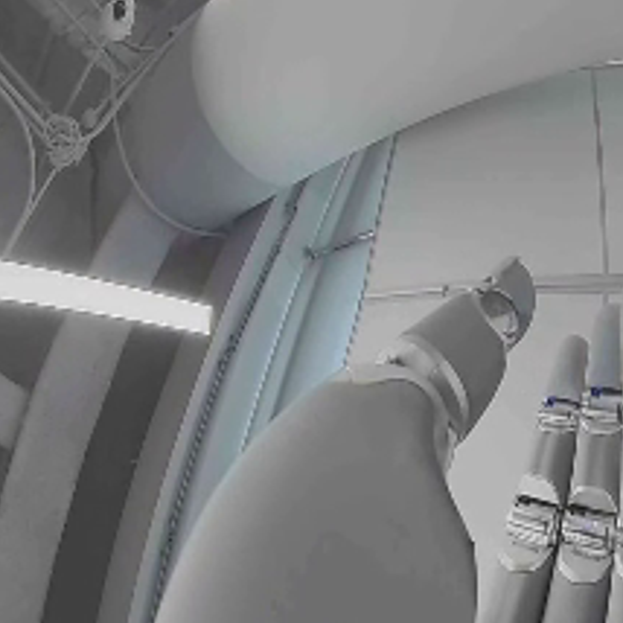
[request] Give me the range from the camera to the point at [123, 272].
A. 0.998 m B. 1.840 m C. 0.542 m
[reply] B
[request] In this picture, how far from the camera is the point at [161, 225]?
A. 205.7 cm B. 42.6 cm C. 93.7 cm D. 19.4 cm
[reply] A
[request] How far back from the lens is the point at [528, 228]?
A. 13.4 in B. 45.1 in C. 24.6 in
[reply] B
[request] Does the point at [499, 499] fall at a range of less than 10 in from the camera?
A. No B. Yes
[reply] A
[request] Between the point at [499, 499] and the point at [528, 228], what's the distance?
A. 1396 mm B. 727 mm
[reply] B
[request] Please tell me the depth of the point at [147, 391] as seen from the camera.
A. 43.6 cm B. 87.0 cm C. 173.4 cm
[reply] C
